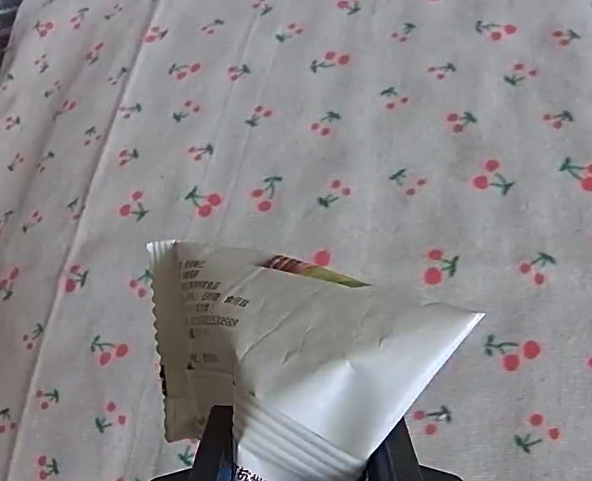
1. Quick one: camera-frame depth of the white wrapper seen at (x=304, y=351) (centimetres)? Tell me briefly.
The white wrapper seen at (x=304, y=351) sits about 10.8 centimetres away.
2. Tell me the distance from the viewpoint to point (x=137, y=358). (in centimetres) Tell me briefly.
It's about 23.5 centimetres away.
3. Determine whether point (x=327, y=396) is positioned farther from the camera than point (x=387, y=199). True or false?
false
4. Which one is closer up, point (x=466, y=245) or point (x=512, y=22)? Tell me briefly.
Point (x=466, y=245), by the look of it.
